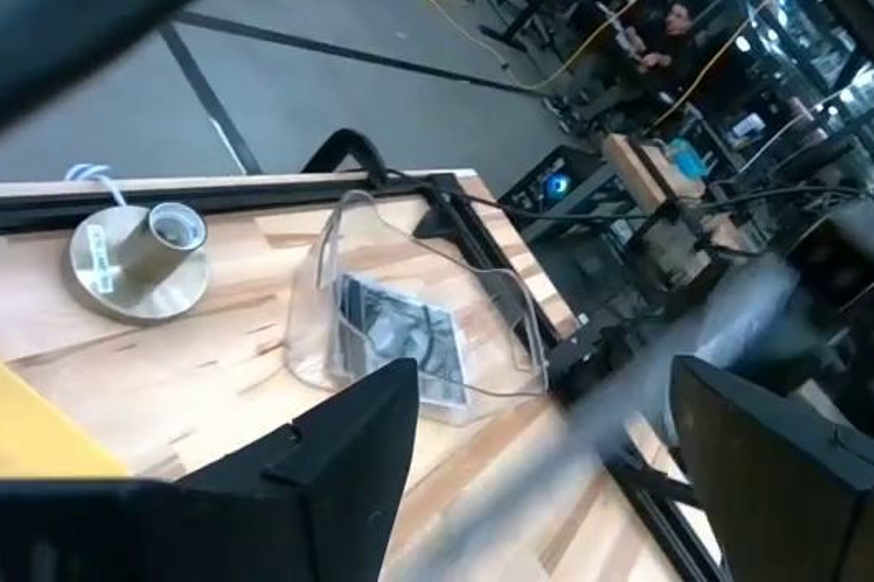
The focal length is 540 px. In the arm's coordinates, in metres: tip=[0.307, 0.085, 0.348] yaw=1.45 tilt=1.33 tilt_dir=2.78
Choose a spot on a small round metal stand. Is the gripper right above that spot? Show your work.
Small round metal stand: pixel (136, 261)
Where the gripper would land: below the image
Gap right in the image ≈ -0.097 m
Gap up in the image ≈ 0.240 m
Image right, in the arm's axes = (cos(yaw), sin(yaw)) = (cos(1.45), sin(1.45)) = (0.121, 0.993)
Image up, in the arm's axes = (-sin(yaw), cos(yaw)) = (-0.993, 0.121)
Move = gap right × image right + gap up × image up = -0.097 × (0.121, 0.993) + 0.240 × (-0.993, 0.121) = (-0.250, -0.067) m
Target = tip + move = (0.307, 0.085) + (-0.250, -0.067) = (0.057, 0.018) m
Distance to move = √((-0.250)² + (-0.067)²) = 0.259 m
Lined up (within 0.02 m)? 0.259 ≥ 0.02, so no
